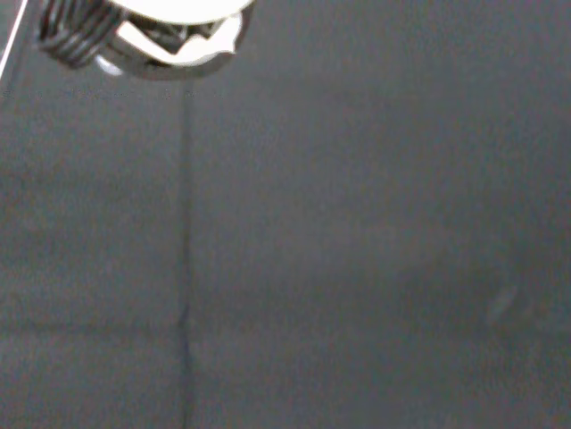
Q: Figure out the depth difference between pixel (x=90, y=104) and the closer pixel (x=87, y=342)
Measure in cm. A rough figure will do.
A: Roughly 7 cm farther from the camera.
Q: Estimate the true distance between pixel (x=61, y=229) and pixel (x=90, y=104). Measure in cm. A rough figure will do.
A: They're about 9 cm apart.
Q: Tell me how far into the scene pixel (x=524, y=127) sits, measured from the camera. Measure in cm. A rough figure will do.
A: I'd say 45 cm.
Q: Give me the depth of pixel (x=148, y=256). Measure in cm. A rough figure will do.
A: The camera is 32 cm from pixel (x=148, y=256).
